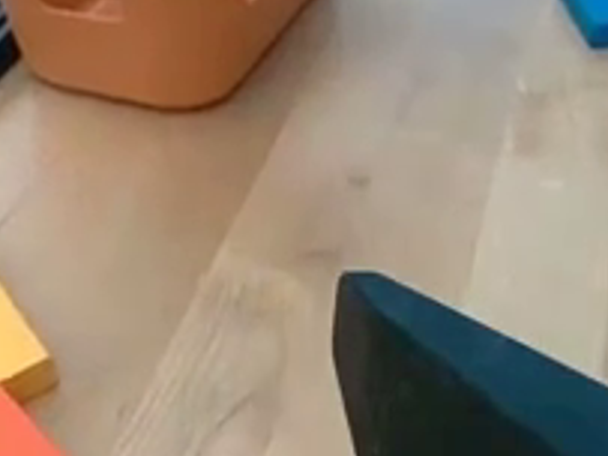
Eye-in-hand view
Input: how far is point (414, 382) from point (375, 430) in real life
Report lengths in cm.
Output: 1.1
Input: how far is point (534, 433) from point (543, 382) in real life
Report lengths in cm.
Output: 0.9
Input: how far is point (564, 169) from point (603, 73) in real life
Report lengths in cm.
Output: 7.9
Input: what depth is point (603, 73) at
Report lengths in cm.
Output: 48.9
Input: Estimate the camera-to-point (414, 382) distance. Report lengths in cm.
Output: 9.3
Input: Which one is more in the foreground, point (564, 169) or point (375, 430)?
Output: point (375, 430)
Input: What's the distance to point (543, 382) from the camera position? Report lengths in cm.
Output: 8.5
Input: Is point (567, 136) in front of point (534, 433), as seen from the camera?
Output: nope
